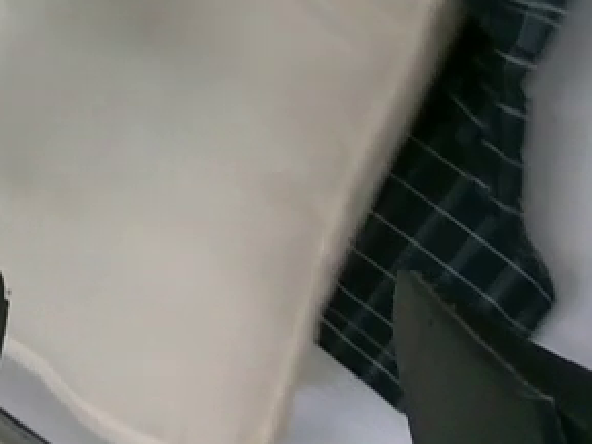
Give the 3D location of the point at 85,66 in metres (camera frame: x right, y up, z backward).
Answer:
(-0.075, 0.055, -0.278)

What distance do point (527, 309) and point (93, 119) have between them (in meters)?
0.174

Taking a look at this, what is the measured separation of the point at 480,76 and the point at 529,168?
4.4 centimetres

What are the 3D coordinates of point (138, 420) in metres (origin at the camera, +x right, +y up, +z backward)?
(-0.056, -0.070, -0.285)

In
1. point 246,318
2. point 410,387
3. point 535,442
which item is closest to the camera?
point 535,442

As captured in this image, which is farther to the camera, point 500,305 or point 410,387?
point 500,305

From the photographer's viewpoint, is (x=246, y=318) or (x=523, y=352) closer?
(x=523, y=352)

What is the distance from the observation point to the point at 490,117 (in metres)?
0.293

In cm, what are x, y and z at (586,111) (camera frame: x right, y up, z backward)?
(10.5, 4.0, -30.1)

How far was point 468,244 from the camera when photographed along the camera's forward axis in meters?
0.307

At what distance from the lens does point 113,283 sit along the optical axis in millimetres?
287

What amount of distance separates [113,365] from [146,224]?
5.3cm

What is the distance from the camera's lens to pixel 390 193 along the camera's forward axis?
0.307 metres

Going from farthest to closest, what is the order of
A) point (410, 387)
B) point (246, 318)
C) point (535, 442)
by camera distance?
point (246, 318)
point (410, 387)
point (535, 442)

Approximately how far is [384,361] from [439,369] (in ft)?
0.699

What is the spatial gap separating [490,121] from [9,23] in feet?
0.580

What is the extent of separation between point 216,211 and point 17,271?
8.3cm

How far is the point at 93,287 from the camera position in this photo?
0.949ft

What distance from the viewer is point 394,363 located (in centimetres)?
32.8

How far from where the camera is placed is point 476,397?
103 millimetres

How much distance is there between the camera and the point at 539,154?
0.308 m

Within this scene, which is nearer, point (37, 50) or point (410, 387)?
point (410, 387)

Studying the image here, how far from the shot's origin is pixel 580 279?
0.313 metres
